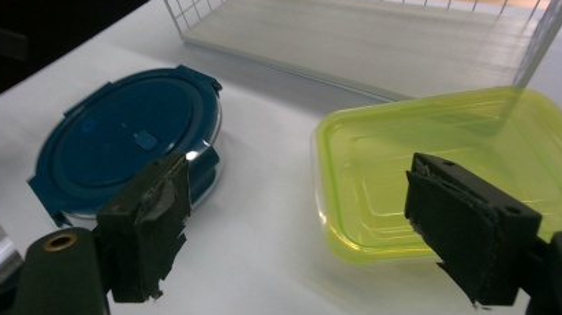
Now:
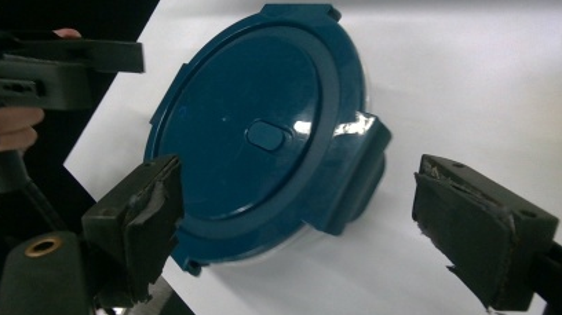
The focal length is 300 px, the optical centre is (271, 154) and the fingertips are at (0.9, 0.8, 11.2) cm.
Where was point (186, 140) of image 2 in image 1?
[90, 132]
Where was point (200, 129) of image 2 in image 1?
[103, 127]
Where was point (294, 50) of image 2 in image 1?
[184, 97]
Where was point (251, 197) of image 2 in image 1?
[122, 175]
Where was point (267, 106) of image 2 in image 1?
[154, 124]
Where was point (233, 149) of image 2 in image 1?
[122, 145]
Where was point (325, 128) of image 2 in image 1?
[183, 146]
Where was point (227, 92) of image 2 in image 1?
[132, 109]
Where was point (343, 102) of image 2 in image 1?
[198, 134]
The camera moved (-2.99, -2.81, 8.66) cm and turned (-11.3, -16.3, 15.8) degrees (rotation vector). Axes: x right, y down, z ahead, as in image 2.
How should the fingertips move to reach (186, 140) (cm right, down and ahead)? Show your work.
In image 1: (90, 132)
Lens distortion: small
With the camera's turn undone = (90, 132) rotated by (11.3, 16.3, -15.8) degrees = (182, 112)
Disparity in y = 112 - 140 = -28 px
Pixels from centre = 112 - 154 = -42 px
Depth = (focal length × move down - pixels from centre × move ahead) / disparity = (300 × (-2.81) - (-42) × 8.66) / (-28) = (-843 - (-363.72)) / (-28) = -479.28 / (-28) = 17.1 cm
Right of the camera = (x - centre x) × depth / focal length = (186 - 271) × 17.1 / 300 = -4.8 cm
Down from the camera = (y - centre y) × depth / focal length = (140 - 154) × 17.1 / 300 = -0.8 cm
From the fingertips = (right, down, depth) - fingertips = (-4.8, -0.8, 17.1) - (0.9, 0.8, 11.2) = (-5.7, -1.6, 5.9) cm
Is that point where the fingertips would close? no
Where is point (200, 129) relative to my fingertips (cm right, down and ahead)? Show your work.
In image 1: (103, 127)
Lens distortion: small
With the camera's turn undone = (103, 127) rotated by (11.3, 16.3, -15.8) degrees = (190, 105)
Disparity in y = 105 - 129 = -24 px
Pixels from centre = 105 - 154 = -49 px
Depth = (focal length × move down - pixels from centre × move ahead) / disparity = (300 × (-2.81) - (-49) × 8.66) / (-24) = (-843 - (-424.34)) / (-24) = -418.66 / (-24) = 17.4 cm
Right of the camera = (x - centre x) × depth / focal length = (200 - 271) × 17.4 / 300 = -4.1 cm
Down from the camera = (y - centre y) × depth / focal length = (129 - 154) × 17.4 / 300 = -1.4 cm
From the fingertips = (right, down, depth) - fingertips = (-4.1, -1.4, 17.4) - (0.9, 0.8, 11.2) = (-5.0, -2.2, 6.2) cm
Is that point where the fingertips would close? no
